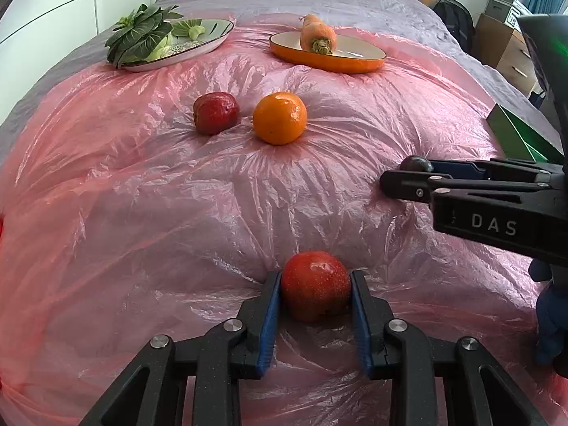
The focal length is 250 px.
How wide does the red apple measure? Answer in cm. Just the number.
Answer: 3.1
what's the real distance the red apple located at (316, 289) to the pink plastic sheet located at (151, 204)
Answer in cm. Just the number.
Answer: 10.0
